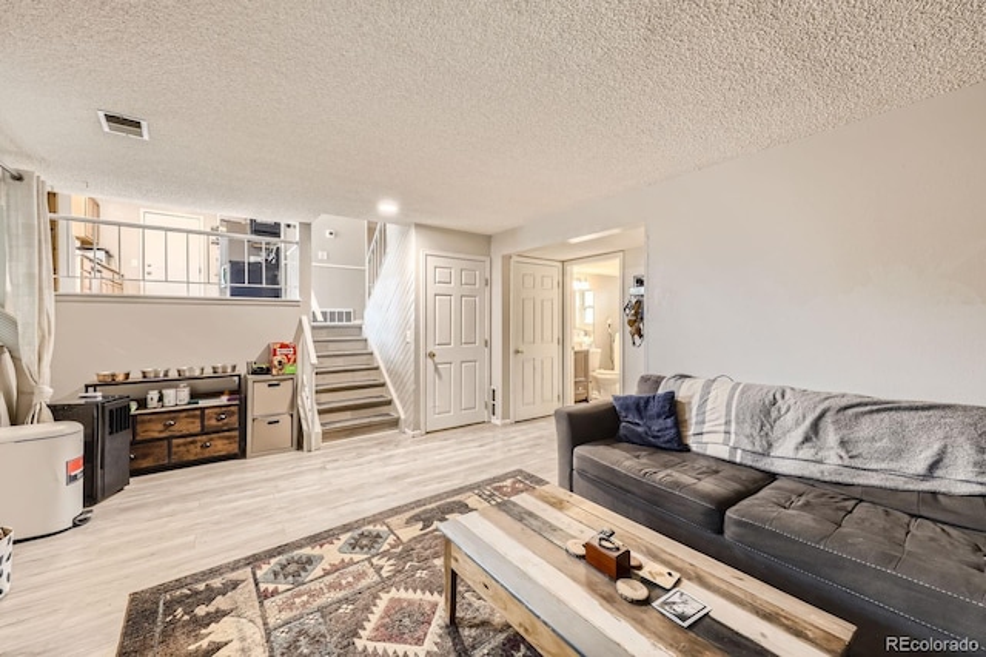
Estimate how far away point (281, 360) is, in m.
4.07
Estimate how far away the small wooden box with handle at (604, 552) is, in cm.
131.8
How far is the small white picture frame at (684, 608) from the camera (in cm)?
113.9
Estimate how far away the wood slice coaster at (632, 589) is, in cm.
120.5
